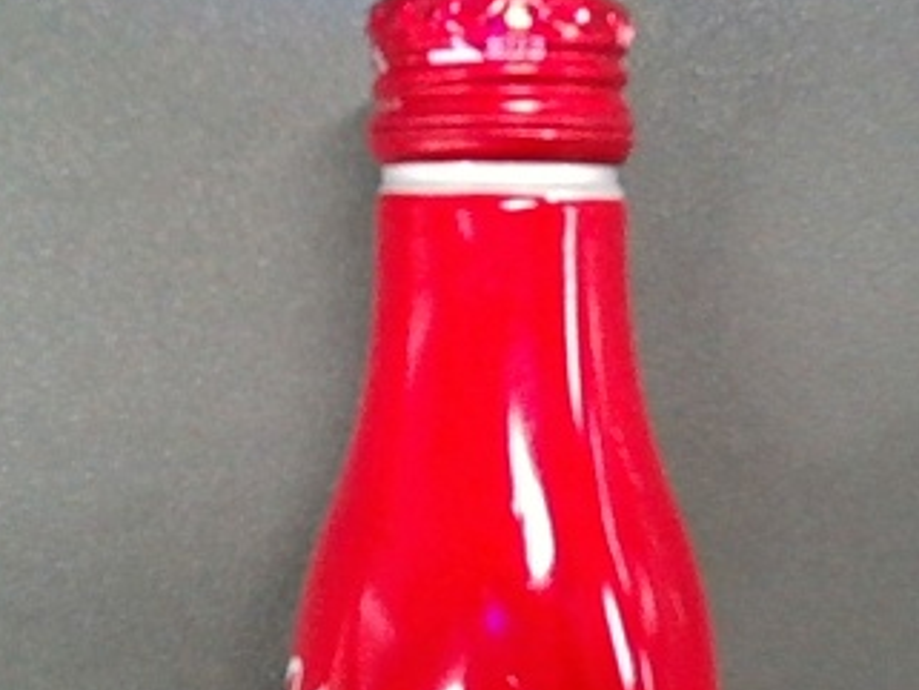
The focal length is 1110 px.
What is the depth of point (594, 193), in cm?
11.1
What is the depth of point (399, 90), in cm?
10.9
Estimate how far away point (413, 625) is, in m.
0.109
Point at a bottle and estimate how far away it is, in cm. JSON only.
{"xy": [502, 674], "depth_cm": 10.7}
